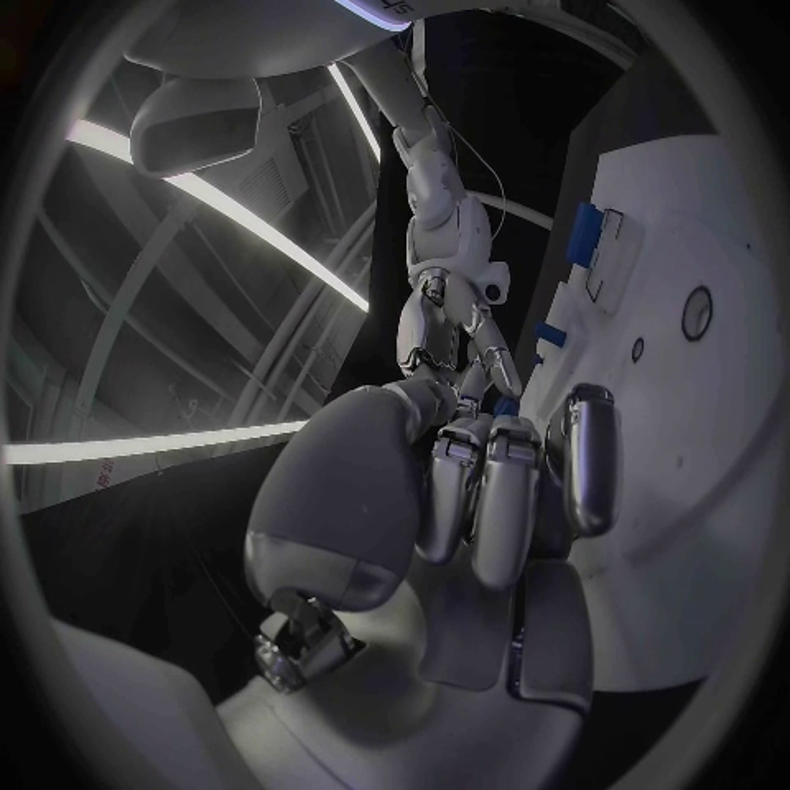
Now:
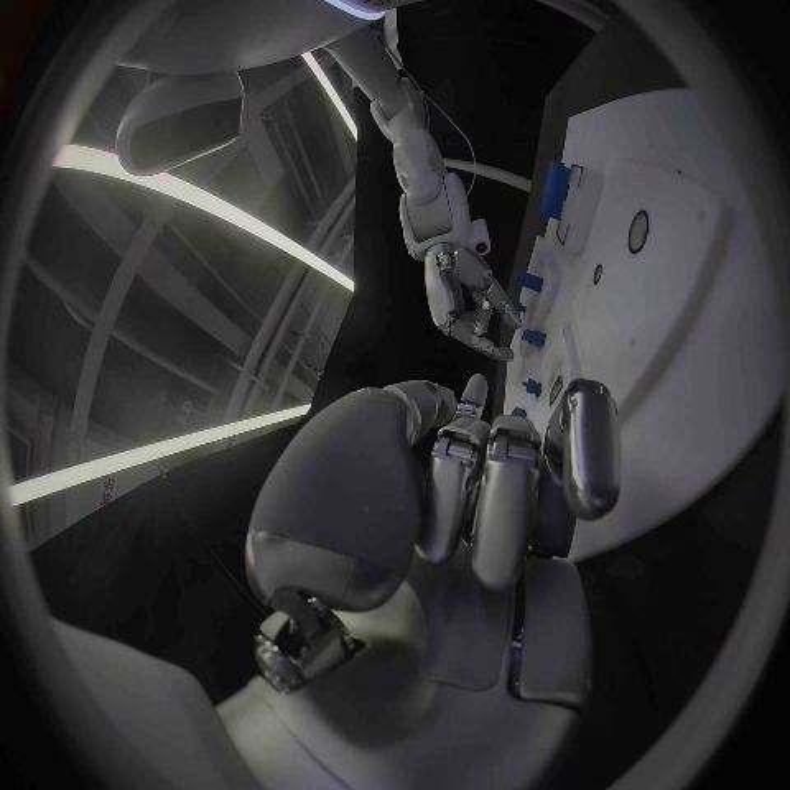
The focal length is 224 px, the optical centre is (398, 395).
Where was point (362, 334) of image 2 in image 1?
[373, 359]
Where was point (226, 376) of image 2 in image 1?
[235, 380]
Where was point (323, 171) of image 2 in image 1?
[346, 191]
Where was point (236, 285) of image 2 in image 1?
[252, 292]
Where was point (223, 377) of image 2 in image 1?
[231, 381]
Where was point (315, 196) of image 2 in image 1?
[336, 215]
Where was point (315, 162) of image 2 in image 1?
[338, 180]
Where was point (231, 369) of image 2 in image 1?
[240, 374]
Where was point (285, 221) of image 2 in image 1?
[305, 235]
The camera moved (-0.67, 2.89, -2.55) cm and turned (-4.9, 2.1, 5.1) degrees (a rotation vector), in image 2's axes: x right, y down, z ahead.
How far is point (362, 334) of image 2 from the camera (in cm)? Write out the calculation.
Same point in image 1: (373, 359)
Lens distortion: too large to triangulate
Depth ≈ 174.1 cm
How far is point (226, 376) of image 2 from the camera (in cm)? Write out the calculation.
Same point in image 1: (235, 380)
Lens distortion: too large to triangulate
Depth ≈ 229.9 cm
